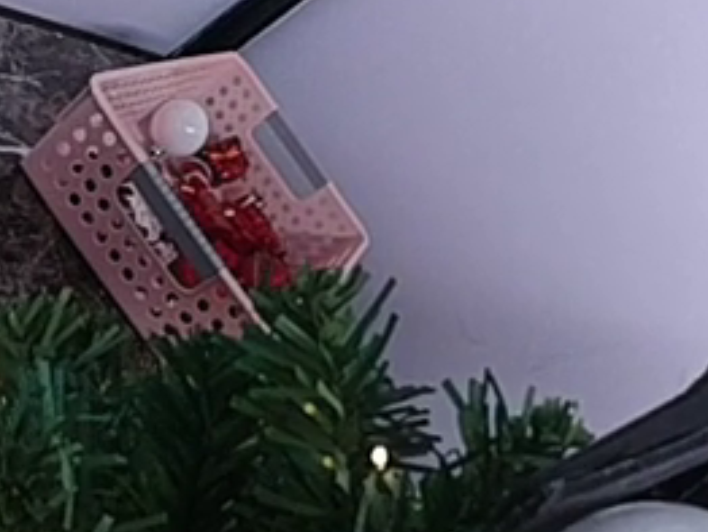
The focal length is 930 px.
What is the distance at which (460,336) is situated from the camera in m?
0.889

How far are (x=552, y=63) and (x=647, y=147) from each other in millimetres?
121

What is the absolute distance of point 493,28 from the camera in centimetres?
87.3

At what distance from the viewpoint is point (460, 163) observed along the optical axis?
0.887 meters

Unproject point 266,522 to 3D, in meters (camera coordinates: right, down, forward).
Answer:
(-0.019, 0.053, 0.187)

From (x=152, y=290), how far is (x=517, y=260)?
404 millimetres

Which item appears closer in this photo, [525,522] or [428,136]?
[525,522]

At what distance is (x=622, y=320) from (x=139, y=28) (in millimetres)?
541

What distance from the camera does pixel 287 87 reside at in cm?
95.3

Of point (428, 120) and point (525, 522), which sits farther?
point (428, 120)

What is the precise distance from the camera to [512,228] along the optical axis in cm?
86.9

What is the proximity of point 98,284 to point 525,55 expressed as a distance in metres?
0.479

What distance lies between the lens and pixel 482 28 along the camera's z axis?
87.7 centimetres

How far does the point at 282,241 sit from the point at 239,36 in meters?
0.252

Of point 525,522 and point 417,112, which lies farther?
point 417,112

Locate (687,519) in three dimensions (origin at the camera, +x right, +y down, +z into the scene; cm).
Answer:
(5.0, 3.8, 13.0)

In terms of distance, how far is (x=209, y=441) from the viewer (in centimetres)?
19.7

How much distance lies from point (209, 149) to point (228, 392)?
610 millimetres

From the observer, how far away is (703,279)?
0.802 metres

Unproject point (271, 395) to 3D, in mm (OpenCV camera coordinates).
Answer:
(-17, 26, 183)

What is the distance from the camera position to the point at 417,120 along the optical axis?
90.2 centimetres
